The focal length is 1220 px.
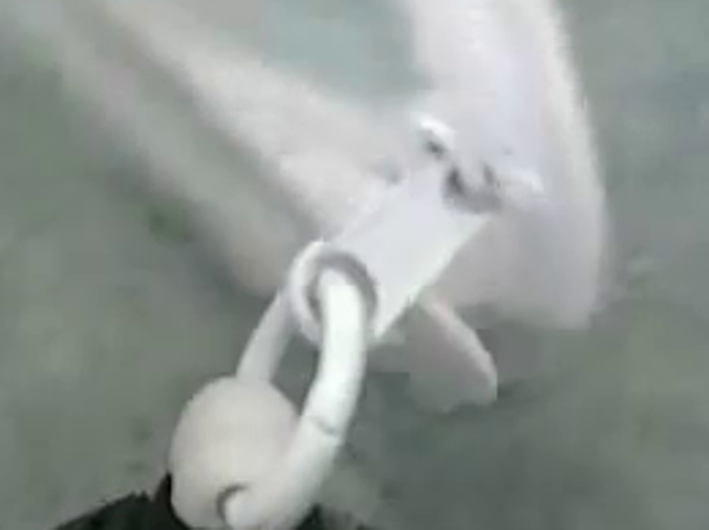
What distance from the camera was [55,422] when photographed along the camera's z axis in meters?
0.256

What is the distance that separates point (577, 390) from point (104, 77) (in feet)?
0.468

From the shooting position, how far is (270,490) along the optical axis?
115 millimetres

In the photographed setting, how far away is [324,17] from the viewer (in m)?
0.351

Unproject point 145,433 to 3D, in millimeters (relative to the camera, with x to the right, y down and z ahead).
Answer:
(-45, 36, 259)

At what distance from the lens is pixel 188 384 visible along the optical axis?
0.269 metres

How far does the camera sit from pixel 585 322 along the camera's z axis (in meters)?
0.302

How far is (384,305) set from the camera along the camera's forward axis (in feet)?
0.435

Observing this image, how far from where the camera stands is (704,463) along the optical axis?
288 mm

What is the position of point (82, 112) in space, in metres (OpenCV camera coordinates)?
(-0.068, -0.038, 0.306)

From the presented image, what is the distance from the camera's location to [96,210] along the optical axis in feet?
0.952

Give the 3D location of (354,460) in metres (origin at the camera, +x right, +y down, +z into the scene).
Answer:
(0.000, 0.043, 0.266)

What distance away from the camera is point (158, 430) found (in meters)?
0.260

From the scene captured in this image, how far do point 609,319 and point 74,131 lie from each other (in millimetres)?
141

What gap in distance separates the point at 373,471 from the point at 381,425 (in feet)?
0.038

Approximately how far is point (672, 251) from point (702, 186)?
1.12 inches
